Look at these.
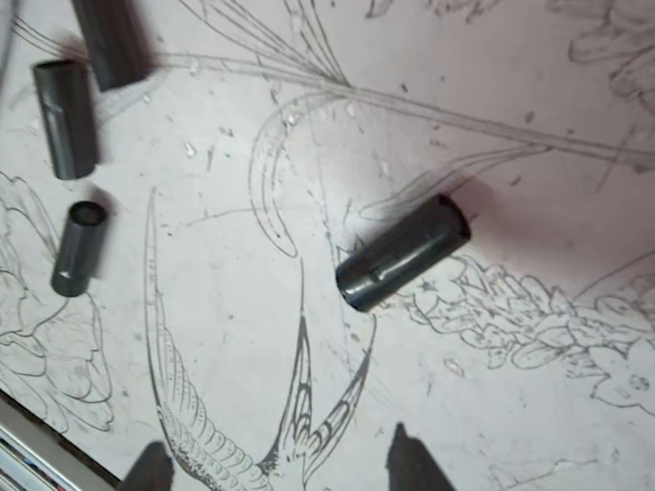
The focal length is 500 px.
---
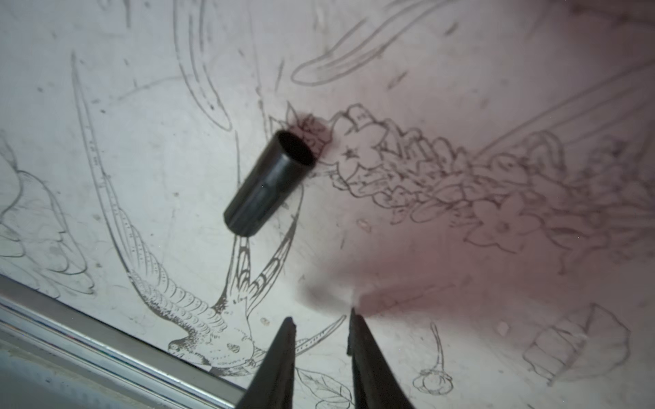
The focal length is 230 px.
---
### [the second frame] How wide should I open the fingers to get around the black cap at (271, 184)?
1.3 cm

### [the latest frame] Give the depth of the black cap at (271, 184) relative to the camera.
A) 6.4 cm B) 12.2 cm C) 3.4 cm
A

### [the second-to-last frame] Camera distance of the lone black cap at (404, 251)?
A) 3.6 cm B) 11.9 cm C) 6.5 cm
B

